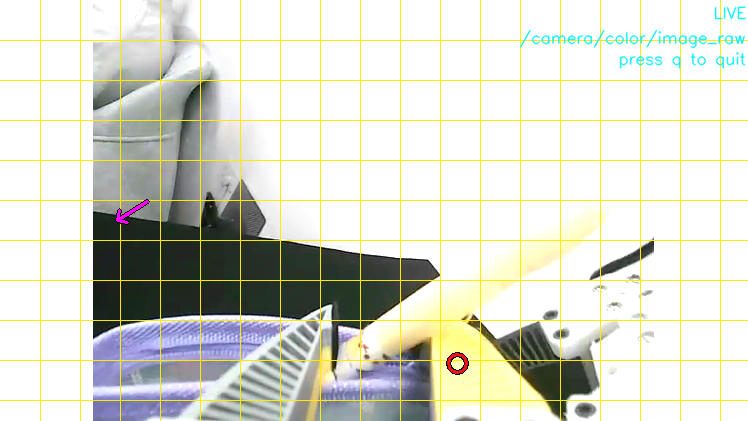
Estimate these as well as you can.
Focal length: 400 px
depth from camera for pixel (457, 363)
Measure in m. It's about 0.092 m away.
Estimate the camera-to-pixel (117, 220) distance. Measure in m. Its depth is about 0.433 m.
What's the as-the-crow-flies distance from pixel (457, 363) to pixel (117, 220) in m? roughly 0.447 m
